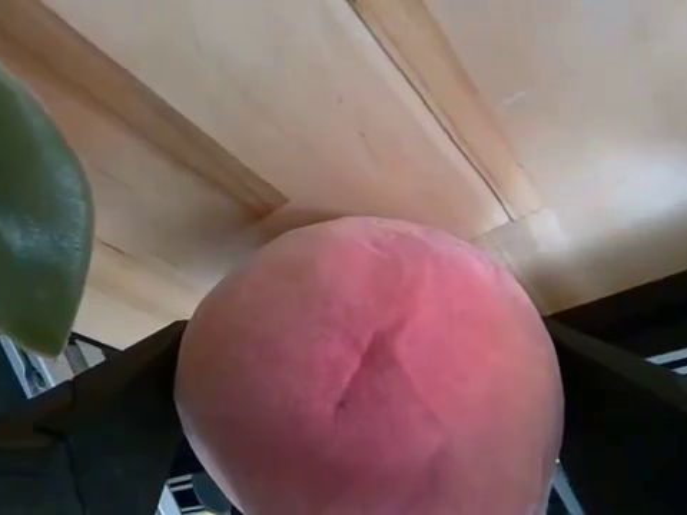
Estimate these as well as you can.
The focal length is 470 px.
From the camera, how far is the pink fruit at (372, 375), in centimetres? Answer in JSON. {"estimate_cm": 7.3}
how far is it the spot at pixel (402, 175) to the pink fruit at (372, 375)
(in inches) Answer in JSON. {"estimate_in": 1.6}
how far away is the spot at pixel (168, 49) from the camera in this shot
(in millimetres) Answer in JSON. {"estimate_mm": 71}
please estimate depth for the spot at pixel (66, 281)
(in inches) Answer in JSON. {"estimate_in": 2.9}
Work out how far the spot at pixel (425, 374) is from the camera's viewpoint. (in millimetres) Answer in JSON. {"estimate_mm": 73}
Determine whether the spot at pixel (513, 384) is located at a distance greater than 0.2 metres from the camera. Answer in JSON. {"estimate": false}
